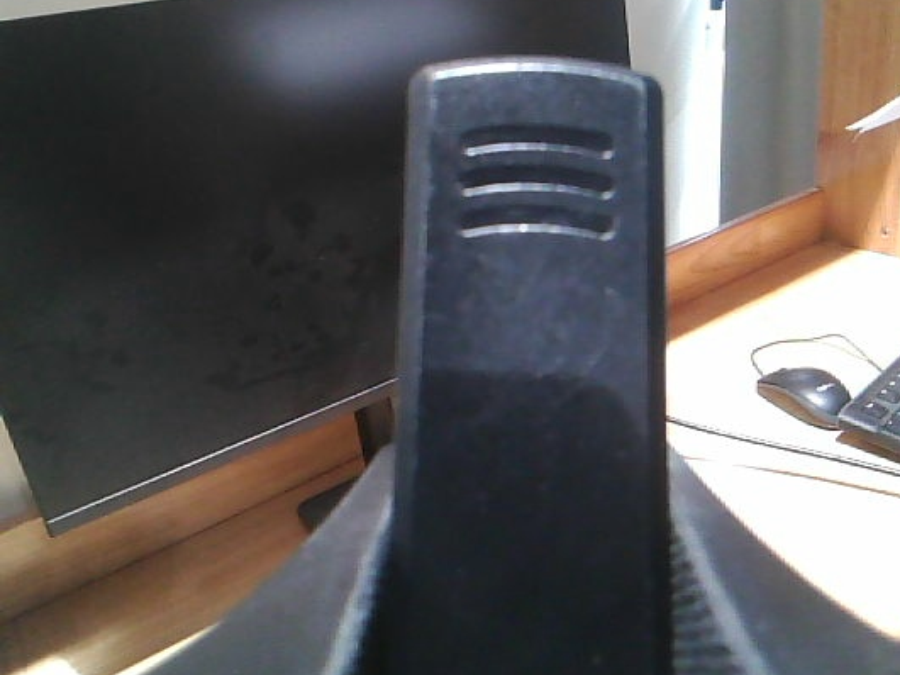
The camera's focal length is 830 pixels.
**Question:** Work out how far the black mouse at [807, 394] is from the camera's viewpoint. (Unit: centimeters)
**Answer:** Somewhere near 84.1 centimeters.

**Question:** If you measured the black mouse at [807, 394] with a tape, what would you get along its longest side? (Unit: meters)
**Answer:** It comes to about 0.086 meters.

